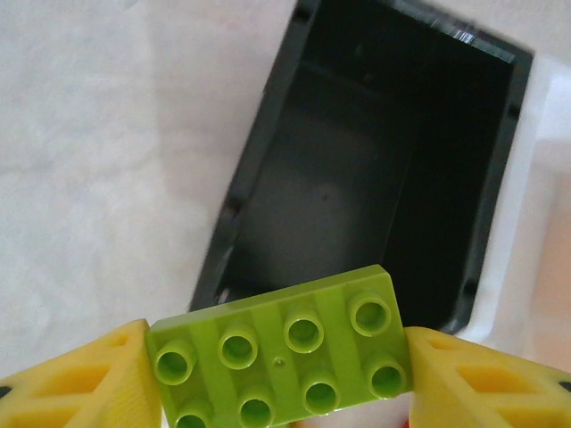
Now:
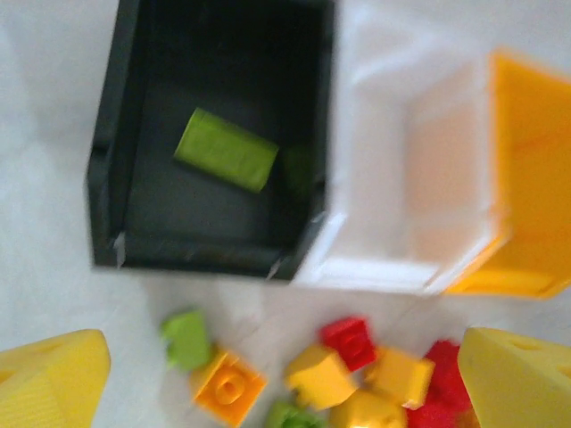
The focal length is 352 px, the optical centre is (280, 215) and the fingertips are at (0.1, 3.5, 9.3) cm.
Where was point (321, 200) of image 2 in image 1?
[469, 304]
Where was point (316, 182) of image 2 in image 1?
[466, 280]
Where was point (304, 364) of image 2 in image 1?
out of view
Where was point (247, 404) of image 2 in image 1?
out of view
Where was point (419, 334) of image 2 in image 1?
out of view
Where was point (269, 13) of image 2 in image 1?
[440, 57]
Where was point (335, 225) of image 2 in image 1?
[479, 337]
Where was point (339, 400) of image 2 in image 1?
out of view
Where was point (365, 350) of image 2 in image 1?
out of view
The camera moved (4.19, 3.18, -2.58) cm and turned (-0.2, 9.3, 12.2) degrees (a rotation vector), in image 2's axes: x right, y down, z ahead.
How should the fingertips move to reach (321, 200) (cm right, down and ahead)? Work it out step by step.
Match in image 1: (469, 304)
Lens distortion: small
Corrected for the turn = (469, 304) rotated by (0.2, -9.3, -12.2) degrees = (414, 263)
Shift in x = 414 − 321 = 93 px
Pixels from centre = 414 − 280 = 134 px
Depth = (focal length × move right − pixels from centre × move ahead) / shift = (352 × 4.19 − 134 × (-2.58)) / 93 = (1474.88 − (-345.72)) / 93 = 1820.6 / 93 = 19.6 cm
Right of the camera = (x − centre x) × depth / focal length = (321 − 280) × 19.6 / 352 = 2.3 cm
Down from the camera = (y − centre y) × depth / focal length = (200 − 215) × 19.6 / 352 = -0.8 cm
Offset = (right, down, depth) − fingertips = (2.3, -0.8, 19.6) − (0.1, 3.5, 9.3) = (2.2, -4.3, 10.3) cm
Between the fingers? no
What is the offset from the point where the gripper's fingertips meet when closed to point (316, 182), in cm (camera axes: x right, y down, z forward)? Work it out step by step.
Match in image 1: (466, 280)
Lens distortion: small
Corrected for the turn = (466, 280) rotated by (0.2, -9.3, -12.2) degrees = (407, 242)
Shift in x = 407 − 316 = 91 px
Pixels from centre = 407 − 280 = 127 px
Depth = (focal length × move right − pixels from centre × move ahead) / shift = (352 × 4.19 − 127 × (-2.58)) / 91 = (1474.88 − (-327.66)) / 91 = 1802.54 / 91 = 19.8 cm
Right of the camera = (x − centre x) × depth / focal length = (316 − 280) × 19.8 / 352 = 2.0 cm
Down from the camera = (y − centre y) × depth / focal length = (182 − 215) × 19.8 / 352 = -1.9 cm
Offset = (right, down, depth) − fingertips = (2.0, -1.9, 19.8) − (0.1, 3.5, 9.3) = (1.9, -5.4, 10.5) cm
Between the fingers? no
